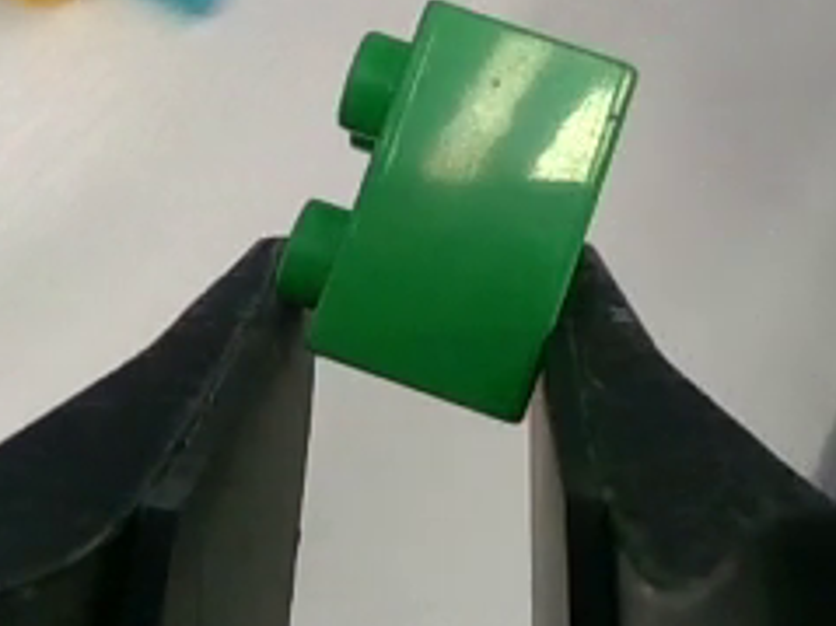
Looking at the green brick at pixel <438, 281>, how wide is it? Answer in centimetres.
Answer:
It's about 2.0 cm across.
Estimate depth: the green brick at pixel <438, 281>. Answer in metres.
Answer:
About 0.119 m.
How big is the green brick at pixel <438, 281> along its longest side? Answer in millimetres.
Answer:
I'd put the green brick at pixel <438, 281> at 33 mm.
